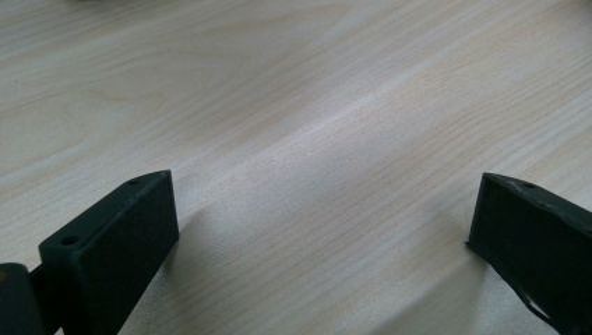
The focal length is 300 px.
Question: Pick the farther one: the surface at (278, 53) or the surface at (321, 240).
Answer: I think the surface at (278, 53).

Question: Range to the surface at (236, 123) in millimeters?
Answer: Estimated at 118 mm.

Question: the camera and the surface at (59, 36) more than 100 mm apart?
Answer: Yes

Question: what depth is the surface at (453, 85) at
In millimeters, please.
Answer: Close to 124 mm.

Question: The surface at (472, 284) vs the surface at (550, 281): how much deeper into the scene is the first in millimeters?
Answer: Close to 27 mm.

